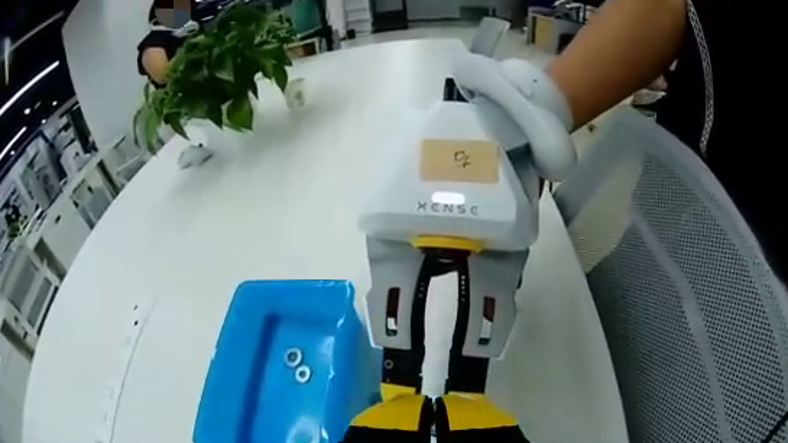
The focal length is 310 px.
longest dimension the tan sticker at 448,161 2.4 cm.
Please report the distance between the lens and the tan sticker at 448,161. 9.4 cm.
